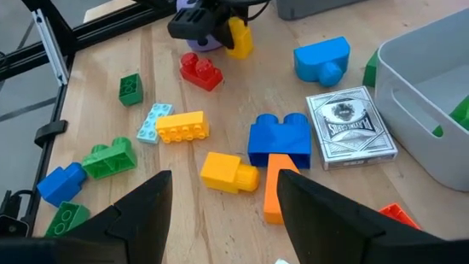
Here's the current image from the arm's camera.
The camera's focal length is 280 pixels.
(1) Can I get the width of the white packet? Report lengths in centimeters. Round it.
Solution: About 7 centimetres
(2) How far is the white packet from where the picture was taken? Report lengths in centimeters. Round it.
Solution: About 29 centimetres
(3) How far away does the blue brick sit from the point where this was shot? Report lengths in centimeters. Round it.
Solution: About 29 centimetres
